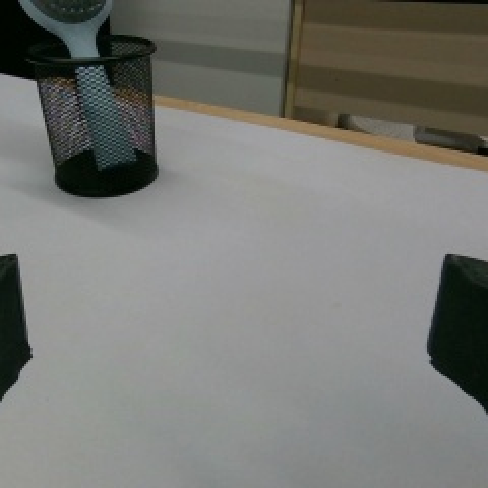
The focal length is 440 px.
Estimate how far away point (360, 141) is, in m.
0.469
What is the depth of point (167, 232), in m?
0.285
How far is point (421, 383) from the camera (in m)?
0.184
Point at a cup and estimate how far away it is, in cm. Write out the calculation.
Pixel: (96, 92)
Opposite edges: (92, 60), (107, 195)
Apparent size = √((107 - 92)² + (195 - 60)²) = 136 px
Physical size ≈ 9.4 cm
Distance = focal length · physical size / apparent size = 440 · 9.4 / 136 = 30.4 cm
